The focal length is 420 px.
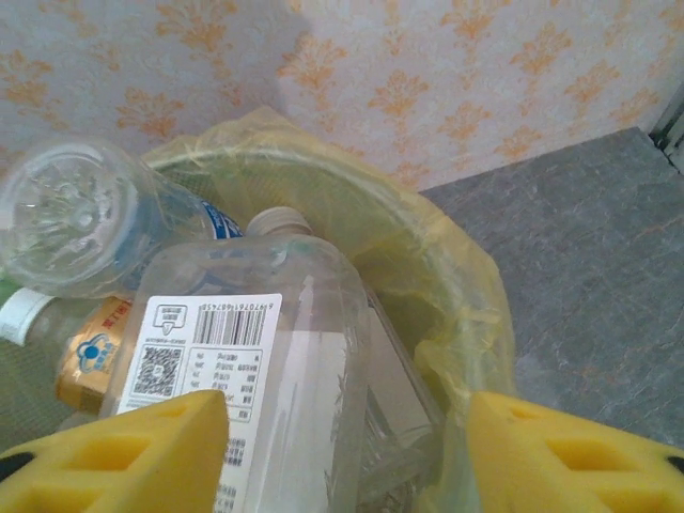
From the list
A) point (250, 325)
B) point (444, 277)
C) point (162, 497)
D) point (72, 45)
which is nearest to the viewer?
point (162, 497)

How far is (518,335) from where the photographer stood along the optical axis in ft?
1.418

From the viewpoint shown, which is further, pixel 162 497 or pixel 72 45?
pixel 72 45

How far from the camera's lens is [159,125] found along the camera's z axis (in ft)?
1.193

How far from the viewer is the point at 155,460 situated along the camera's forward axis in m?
0.063

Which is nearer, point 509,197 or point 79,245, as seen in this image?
point 79,245

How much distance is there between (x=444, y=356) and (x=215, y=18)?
0.931 feet

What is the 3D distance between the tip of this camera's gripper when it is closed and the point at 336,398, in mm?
45

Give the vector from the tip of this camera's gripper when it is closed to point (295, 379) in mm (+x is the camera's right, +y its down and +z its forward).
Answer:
(-16, 4, 36)

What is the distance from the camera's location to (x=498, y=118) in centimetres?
45.8

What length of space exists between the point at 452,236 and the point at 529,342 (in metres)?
0.305

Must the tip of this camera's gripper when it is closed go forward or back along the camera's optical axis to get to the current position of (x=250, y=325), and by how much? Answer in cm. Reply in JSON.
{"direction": "forward", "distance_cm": 4.4}

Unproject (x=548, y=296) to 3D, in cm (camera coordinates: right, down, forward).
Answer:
(21.7, 4.7, 44.5)

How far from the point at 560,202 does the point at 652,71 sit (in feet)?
0.543

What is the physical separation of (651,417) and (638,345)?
0.067 m

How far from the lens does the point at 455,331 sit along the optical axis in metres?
0.165

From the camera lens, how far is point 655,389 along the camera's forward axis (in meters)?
0.389

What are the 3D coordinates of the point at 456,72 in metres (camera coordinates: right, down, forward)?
(0.104, -0.171, 0.393)

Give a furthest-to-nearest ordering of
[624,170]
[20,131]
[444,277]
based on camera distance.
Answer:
[624,170], [20,131], [444,277]

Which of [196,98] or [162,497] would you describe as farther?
[196,98]

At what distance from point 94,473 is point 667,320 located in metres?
0.506

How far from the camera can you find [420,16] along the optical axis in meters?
0.337

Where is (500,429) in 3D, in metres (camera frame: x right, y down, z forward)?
(0.028, 0.032, 0.075)

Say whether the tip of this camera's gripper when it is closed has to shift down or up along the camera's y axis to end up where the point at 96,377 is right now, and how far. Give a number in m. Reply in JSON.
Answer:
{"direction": "down", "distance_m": 0.025}

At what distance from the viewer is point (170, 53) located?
313 millimetres

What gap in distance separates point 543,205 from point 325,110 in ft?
0.939

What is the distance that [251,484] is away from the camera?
120 mm
